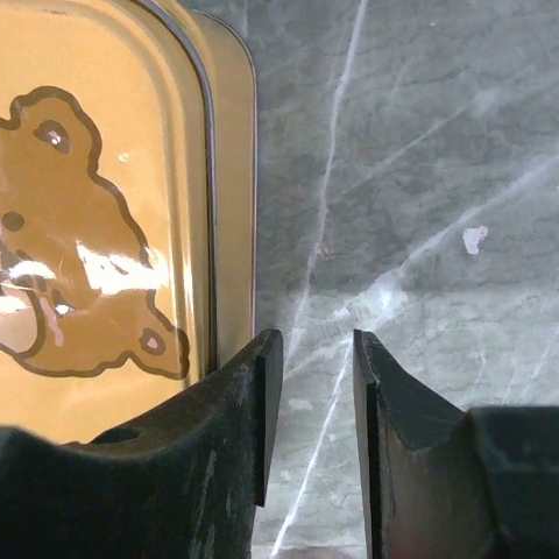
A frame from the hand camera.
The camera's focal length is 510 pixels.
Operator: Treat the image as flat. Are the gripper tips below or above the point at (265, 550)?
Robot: Above
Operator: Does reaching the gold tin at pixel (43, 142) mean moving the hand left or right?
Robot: Left
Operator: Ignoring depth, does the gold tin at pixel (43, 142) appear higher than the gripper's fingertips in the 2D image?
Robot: Yes
